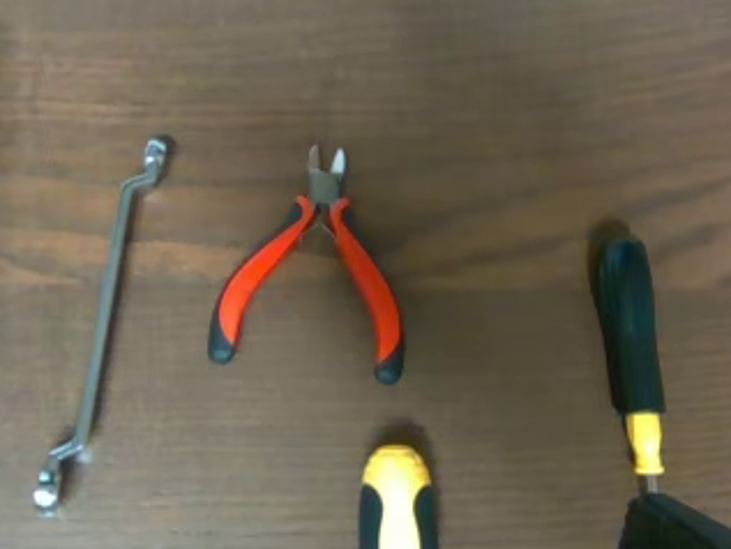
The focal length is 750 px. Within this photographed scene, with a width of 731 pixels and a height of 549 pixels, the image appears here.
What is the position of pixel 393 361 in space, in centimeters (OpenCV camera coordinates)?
(1.0, 3.6, 31.7)

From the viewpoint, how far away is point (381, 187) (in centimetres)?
34.7

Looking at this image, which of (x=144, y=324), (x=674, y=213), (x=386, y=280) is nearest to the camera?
(x=144, y=324)

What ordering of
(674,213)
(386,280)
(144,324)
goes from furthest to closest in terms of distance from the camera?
1. (674,213)
2. (386,280)
3. (144,324)

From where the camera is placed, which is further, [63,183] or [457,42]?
[457,42]

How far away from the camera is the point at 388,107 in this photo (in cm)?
35.9

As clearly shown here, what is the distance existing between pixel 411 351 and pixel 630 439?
0.093 m

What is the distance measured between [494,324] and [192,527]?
153 millimetres

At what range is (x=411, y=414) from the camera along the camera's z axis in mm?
318

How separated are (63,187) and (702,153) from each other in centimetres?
29.6

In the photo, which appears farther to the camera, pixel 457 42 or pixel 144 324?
pixel 457 42

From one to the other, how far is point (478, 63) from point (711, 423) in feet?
0.625

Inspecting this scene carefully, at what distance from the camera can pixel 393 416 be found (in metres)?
0.317

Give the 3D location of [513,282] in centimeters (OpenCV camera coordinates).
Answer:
(6.3, 0.4, 34.2)

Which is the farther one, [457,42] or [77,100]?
[457,42]

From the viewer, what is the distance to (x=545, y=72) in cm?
37.6

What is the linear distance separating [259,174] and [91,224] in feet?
0.261

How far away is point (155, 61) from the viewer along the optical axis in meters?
0.350

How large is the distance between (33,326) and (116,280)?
0.041m

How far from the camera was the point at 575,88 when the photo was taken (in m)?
0.376

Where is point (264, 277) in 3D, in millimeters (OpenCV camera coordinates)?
(-44, 1, 320)

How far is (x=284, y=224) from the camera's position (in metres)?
0.330

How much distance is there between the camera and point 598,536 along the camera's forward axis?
0.315 meters
